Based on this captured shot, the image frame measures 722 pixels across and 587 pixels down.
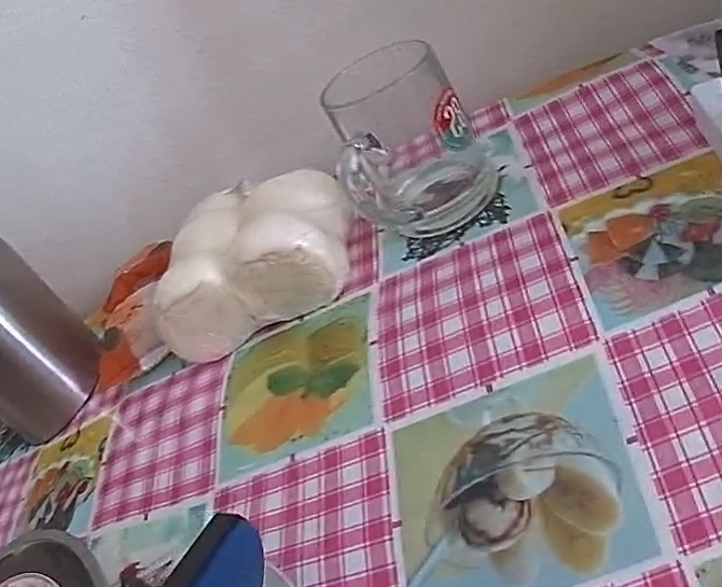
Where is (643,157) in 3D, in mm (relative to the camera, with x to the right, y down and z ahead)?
(182, -92, 398)

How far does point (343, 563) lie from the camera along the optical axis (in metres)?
0.305

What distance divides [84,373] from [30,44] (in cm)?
31.1

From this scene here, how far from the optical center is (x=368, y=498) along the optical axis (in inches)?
12.84

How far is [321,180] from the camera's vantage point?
471mm

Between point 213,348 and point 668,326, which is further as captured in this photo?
point 213,348

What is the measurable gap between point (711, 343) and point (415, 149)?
21.9cm

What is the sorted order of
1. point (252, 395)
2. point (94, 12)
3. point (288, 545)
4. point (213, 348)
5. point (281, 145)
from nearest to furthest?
point (288, 545)
point (252, 395)
point (213, 348)
point (94, 12)
point (281, 145)

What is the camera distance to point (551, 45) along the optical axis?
0.556 metres

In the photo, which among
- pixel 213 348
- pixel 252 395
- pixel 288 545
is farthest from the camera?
pixel 213 348

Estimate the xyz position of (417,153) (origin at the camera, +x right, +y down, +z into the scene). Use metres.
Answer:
(0.034, -0.089, 0.414)

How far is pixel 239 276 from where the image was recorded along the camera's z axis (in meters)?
0.438

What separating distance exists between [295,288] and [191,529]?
0.171m

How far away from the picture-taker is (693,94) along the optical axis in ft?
1.227

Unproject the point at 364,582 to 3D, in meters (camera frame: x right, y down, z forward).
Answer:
(-0.002, 0.135, 0.292)

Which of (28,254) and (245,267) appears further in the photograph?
(28,254)

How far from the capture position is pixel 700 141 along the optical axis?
1.255ft

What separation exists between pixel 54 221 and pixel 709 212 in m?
0.622

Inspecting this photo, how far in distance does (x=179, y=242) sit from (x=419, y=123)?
0.678ft

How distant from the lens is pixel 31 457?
56.3 cm

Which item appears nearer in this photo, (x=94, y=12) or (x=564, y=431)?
(x=564, y=431)

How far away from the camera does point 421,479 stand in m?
0.316

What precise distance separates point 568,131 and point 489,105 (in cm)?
10.9
